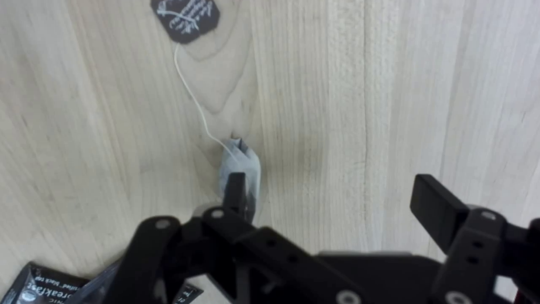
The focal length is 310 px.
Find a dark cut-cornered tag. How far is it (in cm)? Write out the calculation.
Location: (187, 20)
Opposite edges: (160, 22), (218, 22)
Apparent size = 218 - 160 = 58 px
Real size: about 2.8 cm
Distance from the camera = focal length * real size / apparent size = 310 * 2.8 / 58 = 15.0 cm
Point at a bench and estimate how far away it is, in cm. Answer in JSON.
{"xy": [358, 110], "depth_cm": 19.3}
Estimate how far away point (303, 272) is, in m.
0.08
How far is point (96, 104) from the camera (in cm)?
16.1
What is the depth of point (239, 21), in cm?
16.0
